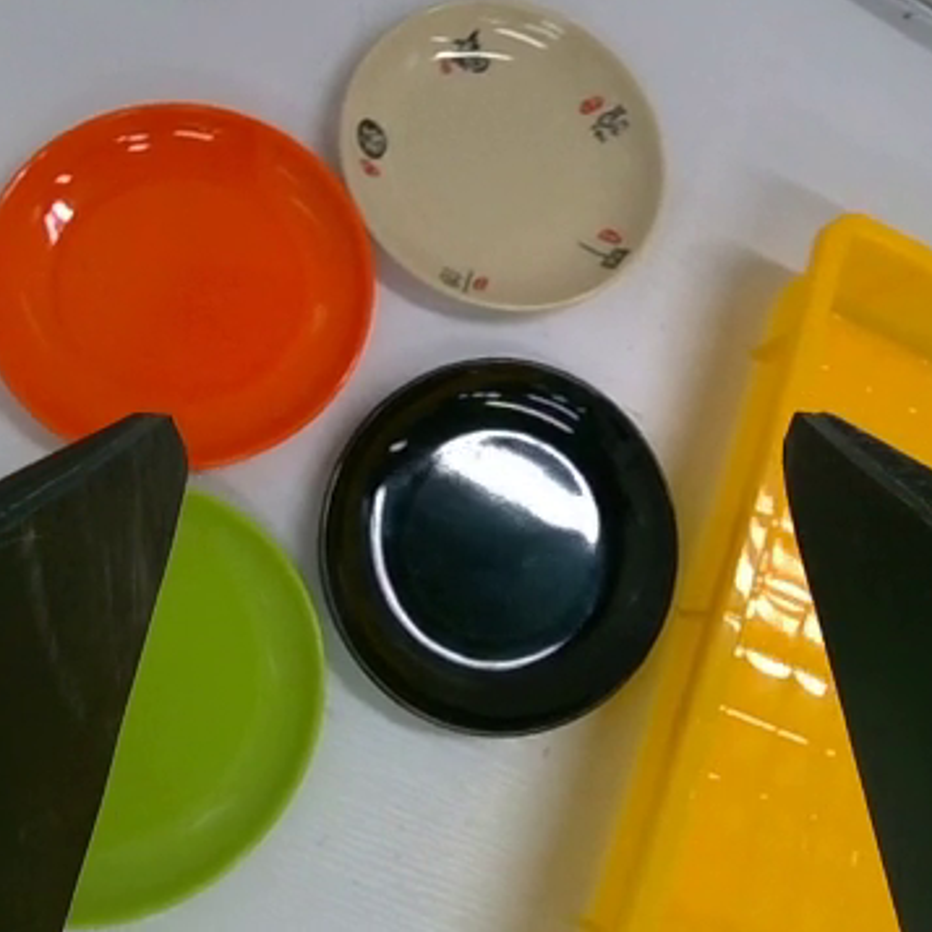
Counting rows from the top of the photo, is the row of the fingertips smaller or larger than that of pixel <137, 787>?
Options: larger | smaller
smaller
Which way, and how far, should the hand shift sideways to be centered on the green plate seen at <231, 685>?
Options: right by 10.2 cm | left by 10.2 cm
left by 10.2 cm
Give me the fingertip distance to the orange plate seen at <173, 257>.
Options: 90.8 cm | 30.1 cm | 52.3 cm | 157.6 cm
30.1 cm
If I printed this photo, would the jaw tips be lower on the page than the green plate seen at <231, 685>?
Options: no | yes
no
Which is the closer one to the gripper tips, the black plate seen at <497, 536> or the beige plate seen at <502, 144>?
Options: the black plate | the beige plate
the black plate
